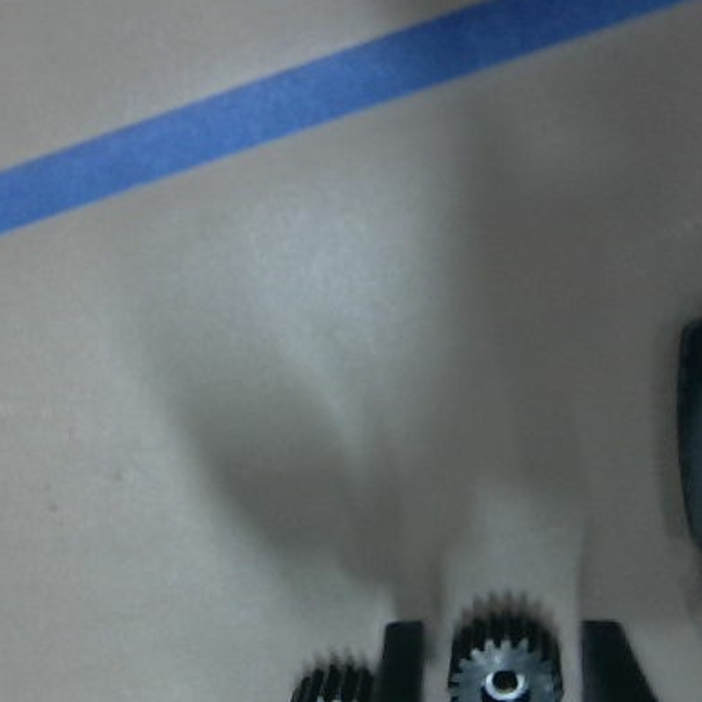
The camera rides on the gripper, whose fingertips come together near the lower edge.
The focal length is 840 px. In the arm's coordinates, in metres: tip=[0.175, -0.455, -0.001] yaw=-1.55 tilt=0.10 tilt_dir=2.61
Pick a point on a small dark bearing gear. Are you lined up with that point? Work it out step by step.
Small dark bearing gear: at (507, 677)
Going straight down, the gripper lands at: (501, 673)
Error right in the image: about 0.001 m
Error up in the image: about 0.001 m
Image right, in the arm's axes = (cos(yaw), sin(yaw)) = (cos(-1.55), sin(-1.55)) = (0.021, -1.000)
Image up, in the arm's axes = (-sin(yaw), cos(yaw)) = (1.000, 0.021)
Move = error right * image right + error up * image up = 0.001 * (0.021, -1.000) + 0.001 * (1.000, 0.021) = (0.001, -0.001) m
Goal = tip + move = (0.175, -0.455) + (0.001, -0.001) = (0.176, -0.456) m
Length of the move = sqrt(0.001^2 + (-0.001)^2) = 0.001 m
Lined up (within 0.02 m)? 0.001 < 0.02, so yes
